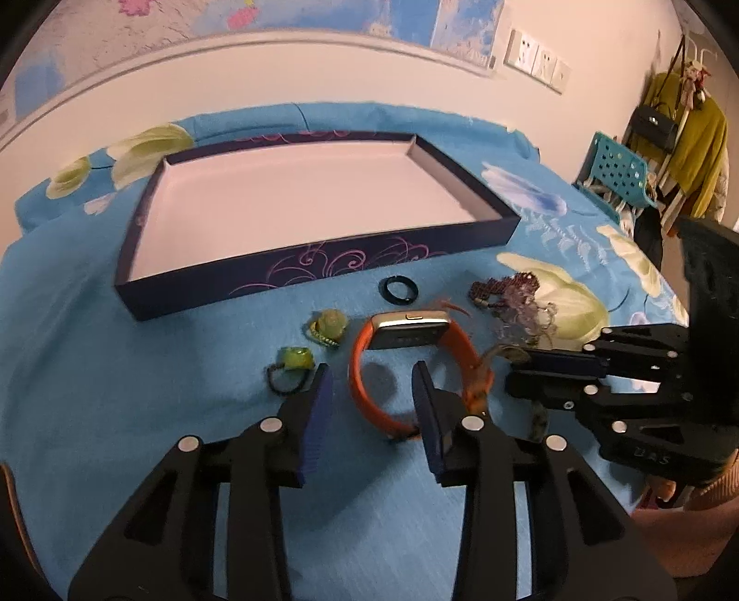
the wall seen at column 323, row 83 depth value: 11.9 in.
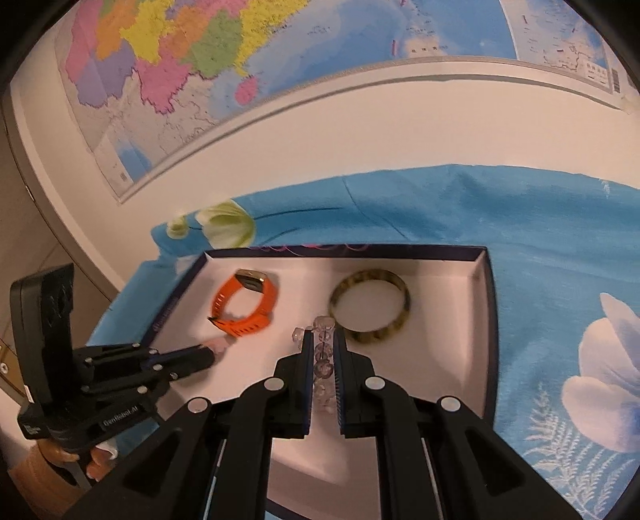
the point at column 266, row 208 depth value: 11.8 in.
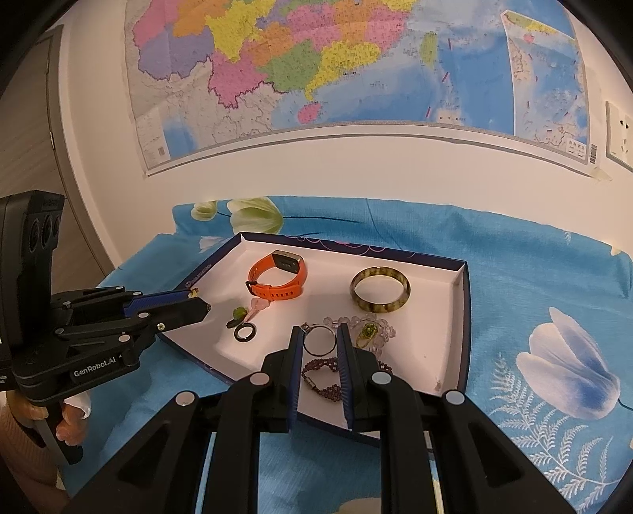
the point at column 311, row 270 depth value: 11.2 in.
